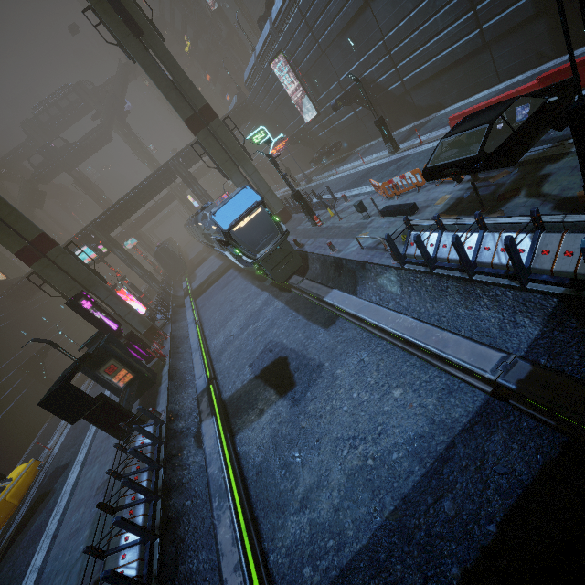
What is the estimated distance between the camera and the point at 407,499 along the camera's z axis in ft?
18.5

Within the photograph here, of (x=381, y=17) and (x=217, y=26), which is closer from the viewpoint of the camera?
(x=381, y=17)

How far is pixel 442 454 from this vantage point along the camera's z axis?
5.83m

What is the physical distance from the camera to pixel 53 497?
43.4 feet

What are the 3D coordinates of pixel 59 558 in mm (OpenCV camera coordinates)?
(-7487, 8576, 9414)

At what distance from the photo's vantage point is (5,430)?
23078mm

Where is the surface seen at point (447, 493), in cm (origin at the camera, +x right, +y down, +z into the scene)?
(282, 366, 533)

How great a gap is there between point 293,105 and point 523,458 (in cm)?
3720

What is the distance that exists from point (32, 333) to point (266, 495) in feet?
132

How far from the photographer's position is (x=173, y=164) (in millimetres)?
39156

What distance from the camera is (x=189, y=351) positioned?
19.0 meters

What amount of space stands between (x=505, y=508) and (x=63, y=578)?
1191cm

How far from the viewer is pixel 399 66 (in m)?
20.4

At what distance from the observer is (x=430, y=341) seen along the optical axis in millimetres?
7117

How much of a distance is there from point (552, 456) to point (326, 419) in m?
4.88

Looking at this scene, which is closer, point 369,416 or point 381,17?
point 369,416

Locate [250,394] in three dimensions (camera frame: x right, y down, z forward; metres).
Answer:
(-1.64, 4.01, 11.52)

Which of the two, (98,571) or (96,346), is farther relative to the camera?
(96,346)

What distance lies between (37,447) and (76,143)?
6424 centimetres

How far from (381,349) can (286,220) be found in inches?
693

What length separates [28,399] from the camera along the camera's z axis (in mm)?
26750

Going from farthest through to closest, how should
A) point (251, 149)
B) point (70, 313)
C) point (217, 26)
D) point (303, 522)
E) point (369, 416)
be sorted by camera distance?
1. point (217, 26)
2. point (251, 149)
3. point (70, 313)
4. point (369, 416)
5. point (303, 522)

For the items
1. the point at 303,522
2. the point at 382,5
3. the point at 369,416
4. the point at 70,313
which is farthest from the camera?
the point at 70,313
